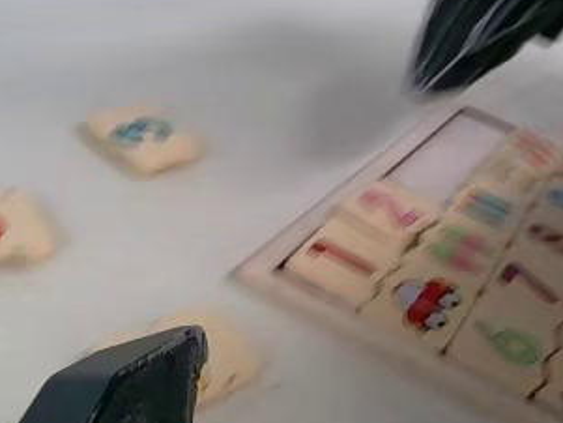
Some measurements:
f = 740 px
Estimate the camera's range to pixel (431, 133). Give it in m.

0.336 metres.

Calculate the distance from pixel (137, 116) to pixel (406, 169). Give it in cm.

10.6 centimetres.

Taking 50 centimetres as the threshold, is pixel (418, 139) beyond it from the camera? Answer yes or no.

No.

